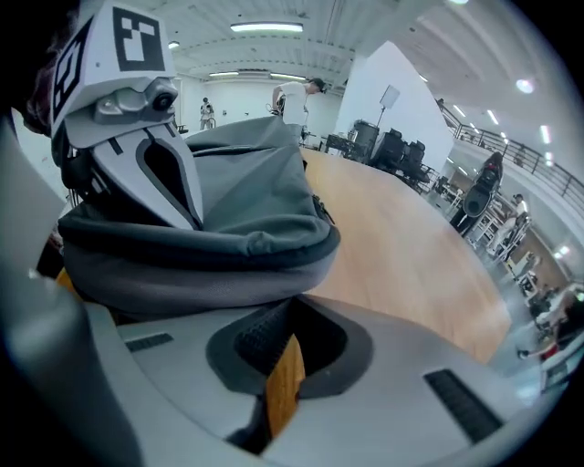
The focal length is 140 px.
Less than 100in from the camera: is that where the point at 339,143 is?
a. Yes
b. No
a.
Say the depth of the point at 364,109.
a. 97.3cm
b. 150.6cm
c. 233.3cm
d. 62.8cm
c.
